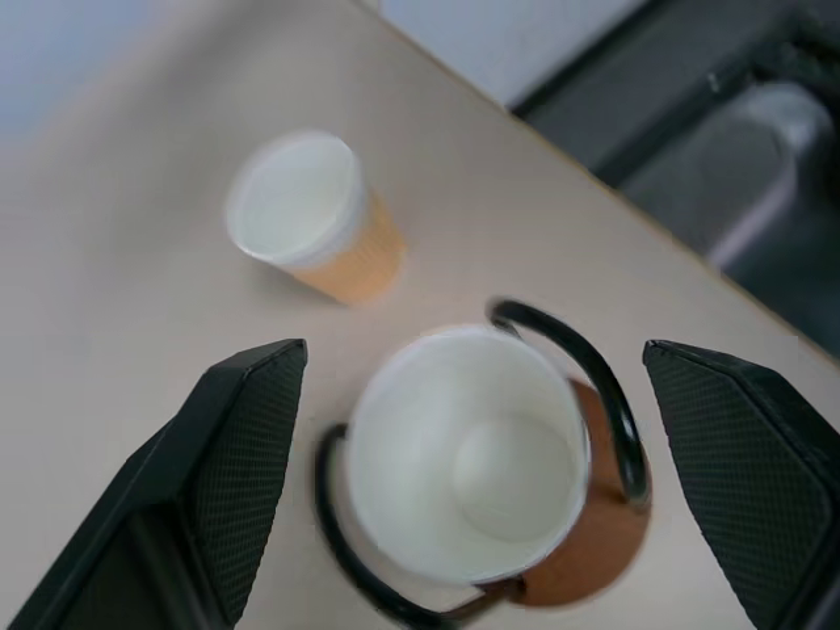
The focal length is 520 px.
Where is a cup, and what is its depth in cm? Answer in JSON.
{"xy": [290, 189], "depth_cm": 26.6}
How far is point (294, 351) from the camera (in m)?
0.097
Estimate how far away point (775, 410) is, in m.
0.068
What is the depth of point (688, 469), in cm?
8.9
